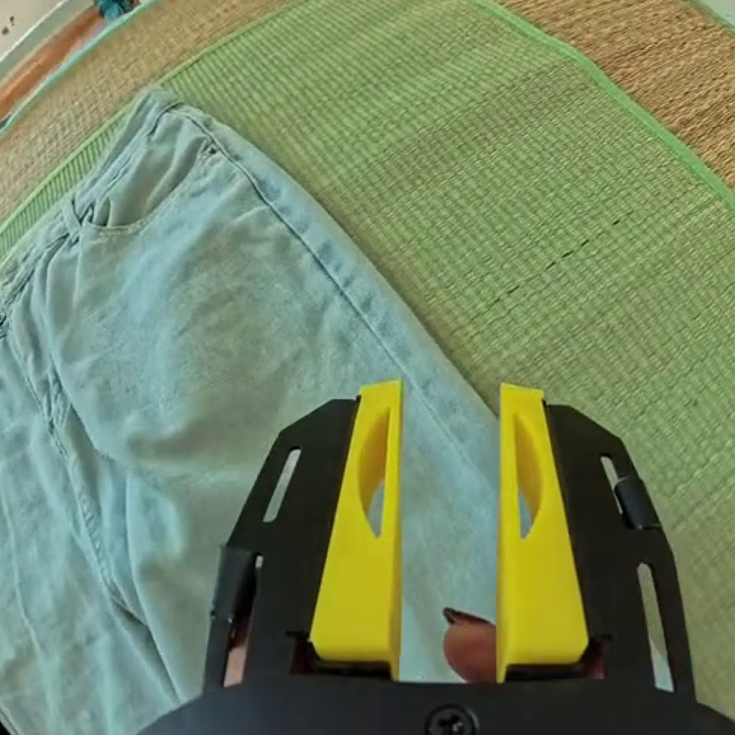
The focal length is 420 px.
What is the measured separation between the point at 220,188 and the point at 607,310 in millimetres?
276

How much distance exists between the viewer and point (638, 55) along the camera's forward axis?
0.839 feet

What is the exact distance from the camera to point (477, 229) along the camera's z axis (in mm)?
247

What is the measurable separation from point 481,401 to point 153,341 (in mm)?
215

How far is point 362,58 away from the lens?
1.029ft

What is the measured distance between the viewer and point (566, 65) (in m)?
0.267

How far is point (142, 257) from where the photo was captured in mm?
298

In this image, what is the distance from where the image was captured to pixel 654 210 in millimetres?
223

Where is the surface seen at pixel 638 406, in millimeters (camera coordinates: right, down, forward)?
(143, 19, 193)

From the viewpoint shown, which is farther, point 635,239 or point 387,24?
point 387,24

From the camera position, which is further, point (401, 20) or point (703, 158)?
point (401, 20)

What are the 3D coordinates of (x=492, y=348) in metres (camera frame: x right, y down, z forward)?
(0.068, -0.011, 0.223)

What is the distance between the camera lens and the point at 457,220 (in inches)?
9.88

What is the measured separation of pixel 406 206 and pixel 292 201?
7.6 cm

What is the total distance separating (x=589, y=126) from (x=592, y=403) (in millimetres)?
205

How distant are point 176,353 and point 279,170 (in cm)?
14.3

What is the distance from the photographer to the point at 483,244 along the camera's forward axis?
24.3cm

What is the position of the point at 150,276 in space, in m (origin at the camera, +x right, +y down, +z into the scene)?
(-0.158, -0.066, 0.288)

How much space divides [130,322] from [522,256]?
0.268 m

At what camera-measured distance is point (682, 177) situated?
22.4 cm

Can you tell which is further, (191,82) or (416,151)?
(191,82)
